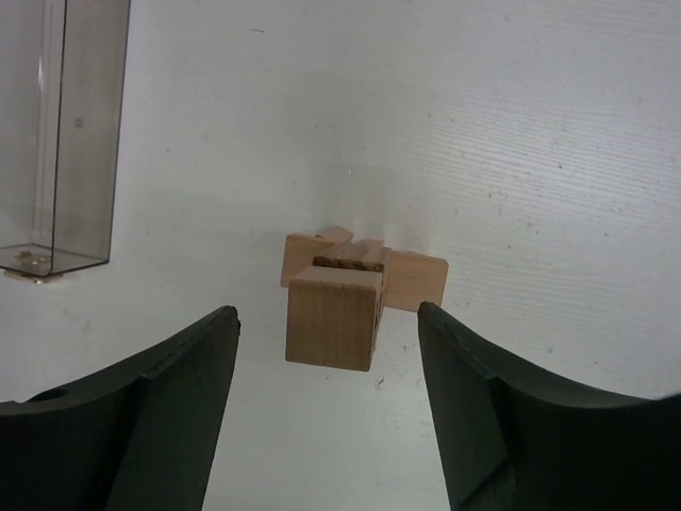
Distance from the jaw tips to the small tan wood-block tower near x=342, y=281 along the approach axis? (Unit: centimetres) 0.5 centimetres.
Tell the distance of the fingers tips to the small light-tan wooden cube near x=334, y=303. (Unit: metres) 0.010 metres.
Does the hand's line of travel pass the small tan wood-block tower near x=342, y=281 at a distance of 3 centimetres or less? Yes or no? Yes.
